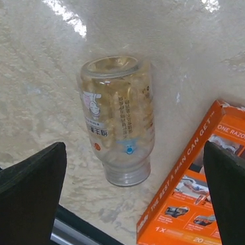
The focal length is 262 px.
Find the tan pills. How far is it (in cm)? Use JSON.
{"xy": [119, 94], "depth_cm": 16.4}
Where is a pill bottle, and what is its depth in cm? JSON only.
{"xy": [116, 118], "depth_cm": 17.0}
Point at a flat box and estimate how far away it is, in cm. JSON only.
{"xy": [190, 202], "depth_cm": 24.4}
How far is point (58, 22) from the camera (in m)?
0.187
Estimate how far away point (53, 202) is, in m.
0.122
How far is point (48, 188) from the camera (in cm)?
11.5
